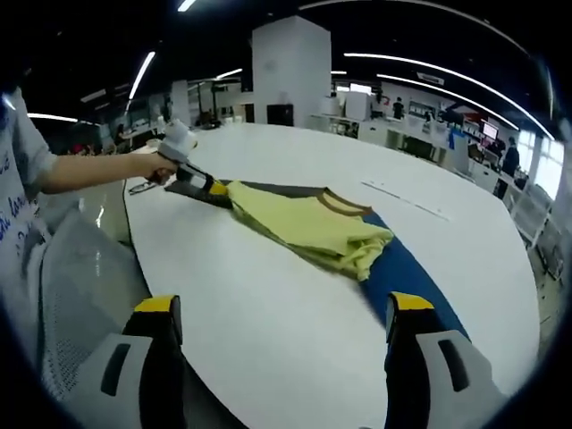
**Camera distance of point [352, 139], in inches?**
approx. 39.9 inches

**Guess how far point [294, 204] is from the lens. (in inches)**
approx. 16.3 inches

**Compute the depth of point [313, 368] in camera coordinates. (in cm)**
approx. 15.1 centimeters

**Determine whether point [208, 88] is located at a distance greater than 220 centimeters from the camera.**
yep

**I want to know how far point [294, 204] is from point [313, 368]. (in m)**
approx. 0.324 meters

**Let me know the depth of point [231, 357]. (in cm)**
approx. 15.9 centimeters

